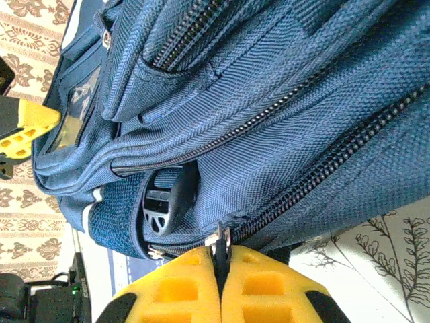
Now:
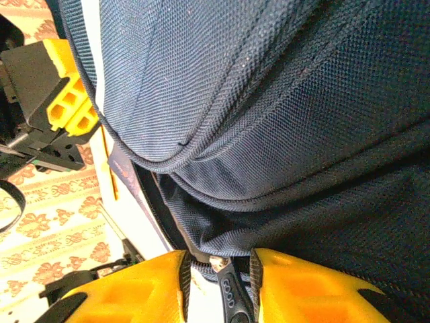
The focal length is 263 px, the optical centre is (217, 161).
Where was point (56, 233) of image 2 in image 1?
[12, 213]
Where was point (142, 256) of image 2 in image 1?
[88, 283]
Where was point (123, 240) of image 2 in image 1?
[76, 253]
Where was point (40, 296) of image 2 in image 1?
out of view
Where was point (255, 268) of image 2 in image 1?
on the gripper
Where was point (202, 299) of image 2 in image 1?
out of view
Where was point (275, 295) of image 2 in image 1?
on the gripper
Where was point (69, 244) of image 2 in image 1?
[21, 229]
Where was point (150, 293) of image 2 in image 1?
on the gripper
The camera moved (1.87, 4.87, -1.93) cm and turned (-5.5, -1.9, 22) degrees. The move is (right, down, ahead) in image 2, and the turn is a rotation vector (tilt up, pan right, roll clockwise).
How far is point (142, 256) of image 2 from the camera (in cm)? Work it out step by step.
Same point in image 1: (88, 283)
Lens distortion: small
Without the rotation = (88, 283) rotated by (5.5, 1.9, -22) degrees = (151, 288)
Disparity in y = 288 − 256 = 32 px
Pixels from centre = 288 − 161 = 127 px
Depth = (focal length × move down − pixels from centre × move ahead) ÷ disparity = (263 × 4.87 − 127 × (-1.93)) ÷ 32 = (1280.81 − (-245.11)) ÷ 32 = 1525.92 ÷ 32 = 47.7 cm
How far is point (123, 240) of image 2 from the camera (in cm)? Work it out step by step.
Same point in image 1: (76, 253)
Lens distortion: small
Without the rotation = (76, 253) rotated by (5.5, 1.9, -22) degrees = (129, 267)
Disparity in y = 267 − 240 = 27 px
Pixels from centre = 267 − 161 = 106 px
Depth = (focal length × move down − pixels from centre × move ahead) ÷ disparity = (263 × 4.87 − 106 × (-1.93)) ÷ 27 = (1280.81 − (-204.58)) ÷ 27 = 1485.39 ÷ 27 = 55.0 cm
